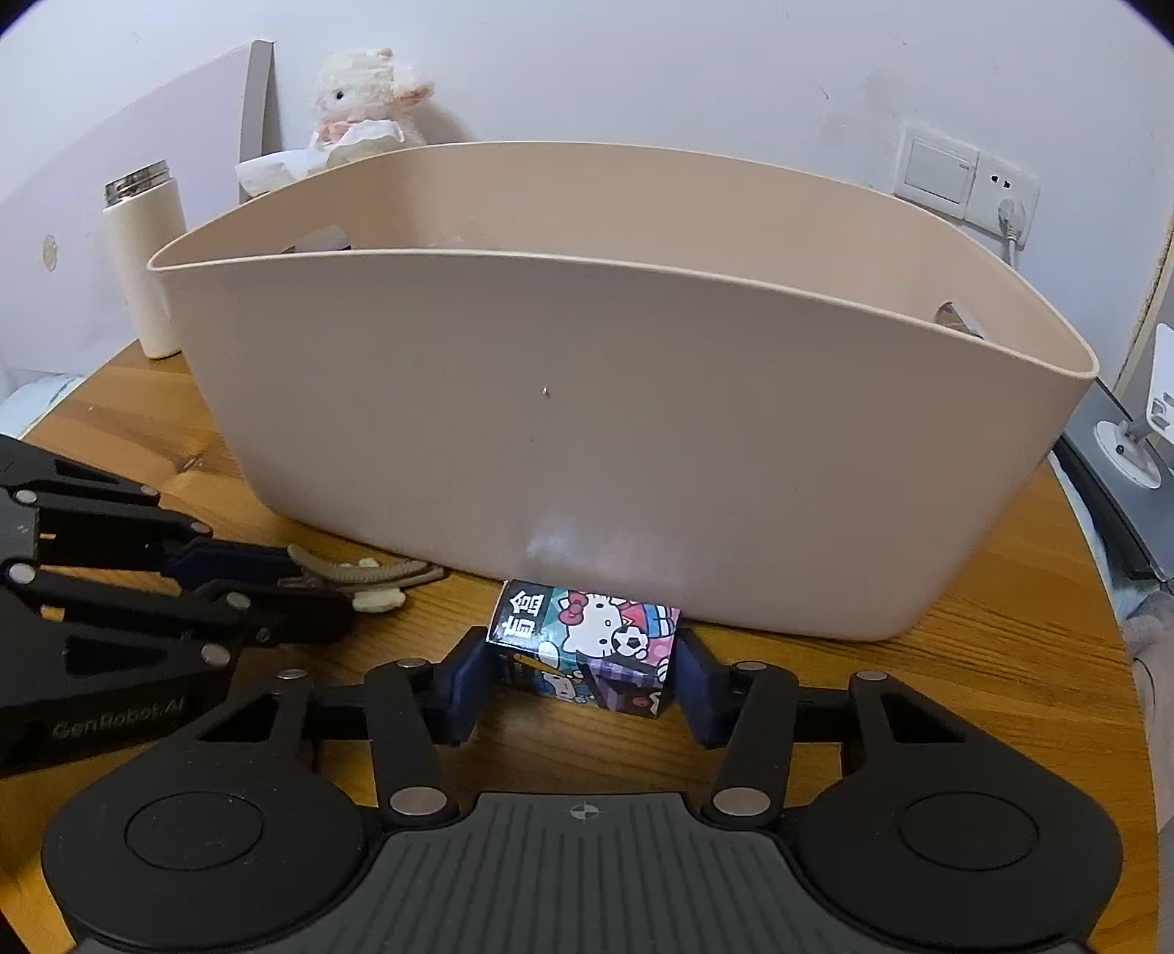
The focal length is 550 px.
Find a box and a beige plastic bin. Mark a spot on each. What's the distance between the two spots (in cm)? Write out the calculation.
Box: pixel (564, 643), depth ≈ 13.1 cm
Beige plastic bin: pixel (679, 379), depth ≈ 10.4 cm
Offset in the image plane ≈ 6.2 cm
Depth offset = 13.1 - 10.4 = 2.7 cm
Distance = sqrt(offset in the image plane^2 + depth offset^2) = sqrt(6.2^2 + 2.7^2) = 6.8 cm
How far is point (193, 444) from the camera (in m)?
0.250
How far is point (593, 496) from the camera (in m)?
0.136
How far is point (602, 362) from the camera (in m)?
0.106
